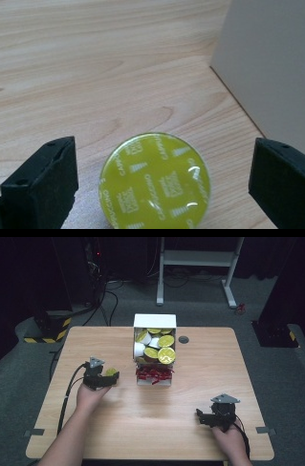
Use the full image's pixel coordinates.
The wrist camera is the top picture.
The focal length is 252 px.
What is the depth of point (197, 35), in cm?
25.0
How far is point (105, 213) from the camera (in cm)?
11.5
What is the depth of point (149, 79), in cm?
20.9
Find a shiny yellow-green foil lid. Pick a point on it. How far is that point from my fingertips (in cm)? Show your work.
Where the fingertips would meet: pixel (161, 155), depth ≈ 11.4 cm
Shiny yellow-green foil lid: pixel (155, 190), depth ≈ 11.5 cm
Ahead = object depth - fingertip depth = 11.5 - 11.4 = 0.1 cm
Right of the fingertips ≈ -0.2 cm
Down from the fingertips ≈ 1.6 cm
Straight-line distance = √(ahead² + right² + down²) = √(0.1² + (-0.2)² + 1.6²) = 1.6 cm
